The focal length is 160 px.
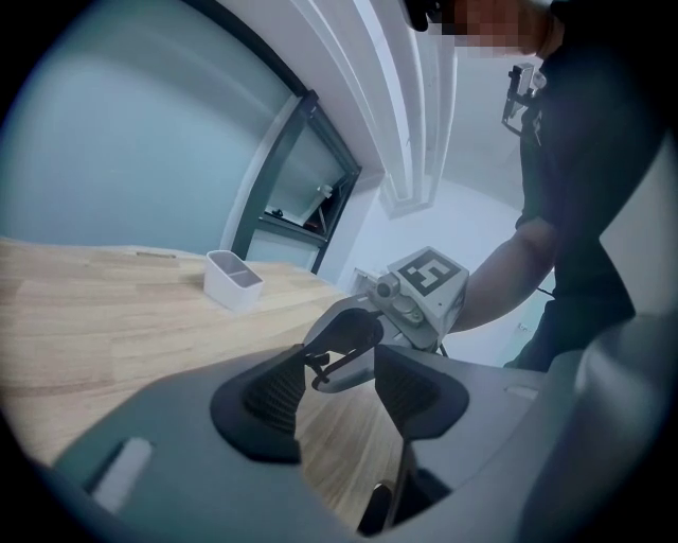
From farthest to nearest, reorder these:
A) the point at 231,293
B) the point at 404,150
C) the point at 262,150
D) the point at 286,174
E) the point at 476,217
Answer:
the point at 476,217, the point at 404,150, the point at 286,174, the point at 262,150, the point at 231,293

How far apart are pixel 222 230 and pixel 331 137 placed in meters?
1.057

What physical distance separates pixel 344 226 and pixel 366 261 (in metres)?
0.654

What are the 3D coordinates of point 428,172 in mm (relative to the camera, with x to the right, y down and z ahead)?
(1118, -1205, 1655)

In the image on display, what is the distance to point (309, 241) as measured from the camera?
1496mm

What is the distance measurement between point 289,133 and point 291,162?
33.8cm

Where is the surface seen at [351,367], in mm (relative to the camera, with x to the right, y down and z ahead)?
(12, 91, 135)

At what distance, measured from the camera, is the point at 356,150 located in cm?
127.2

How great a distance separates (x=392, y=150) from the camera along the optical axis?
1.334 metres

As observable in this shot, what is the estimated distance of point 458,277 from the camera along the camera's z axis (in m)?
0.142

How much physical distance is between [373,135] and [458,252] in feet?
6.112

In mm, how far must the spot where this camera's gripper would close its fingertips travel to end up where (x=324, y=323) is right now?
78

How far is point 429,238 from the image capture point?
2.120 m

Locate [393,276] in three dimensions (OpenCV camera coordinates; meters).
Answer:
(0.066, 0.008, 0.185)

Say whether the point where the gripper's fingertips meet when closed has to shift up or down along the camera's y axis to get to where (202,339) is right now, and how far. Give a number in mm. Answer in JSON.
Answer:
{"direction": "down", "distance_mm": 60}

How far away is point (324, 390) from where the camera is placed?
124 mm

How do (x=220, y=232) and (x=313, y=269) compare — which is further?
(x=313, y=269)

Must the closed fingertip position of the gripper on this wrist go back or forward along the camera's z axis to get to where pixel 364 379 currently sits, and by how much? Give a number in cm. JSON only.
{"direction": "forward", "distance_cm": 2.0}

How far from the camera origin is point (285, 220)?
1.476m

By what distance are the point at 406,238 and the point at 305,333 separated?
90.13 inches

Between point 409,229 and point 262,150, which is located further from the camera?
point 409,229

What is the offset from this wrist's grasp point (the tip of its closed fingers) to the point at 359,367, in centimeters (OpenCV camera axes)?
(1.2, 3.7, 2.3)

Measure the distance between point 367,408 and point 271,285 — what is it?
17.64 inches

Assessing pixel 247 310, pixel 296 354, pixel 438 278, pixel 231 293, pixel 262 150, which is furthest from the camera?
pixel 262 150

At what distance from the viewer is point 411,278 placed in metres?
0.170

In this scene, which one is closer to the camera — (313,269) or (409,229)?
(313,269)

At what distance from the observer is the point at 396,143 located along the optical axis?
3.989 ft
